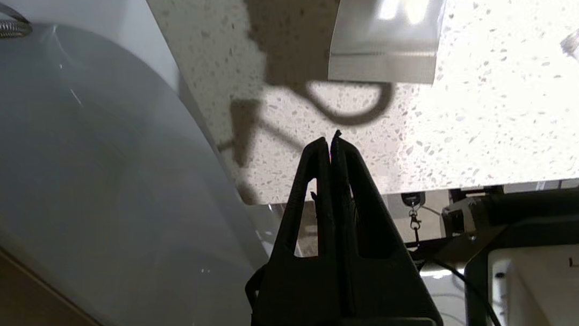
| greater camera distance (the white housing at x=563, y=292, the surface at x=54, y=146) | surface at x=54, y=146 |
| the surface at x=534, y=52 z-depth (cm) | 19.0 |
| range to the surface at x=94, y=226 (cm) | 104.5 |
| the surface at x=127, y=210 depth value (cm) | 114.5 |
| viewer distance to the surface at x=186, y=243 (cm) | 133.3 |
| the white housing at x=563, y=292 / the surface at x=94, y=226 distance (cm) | 110.4 |
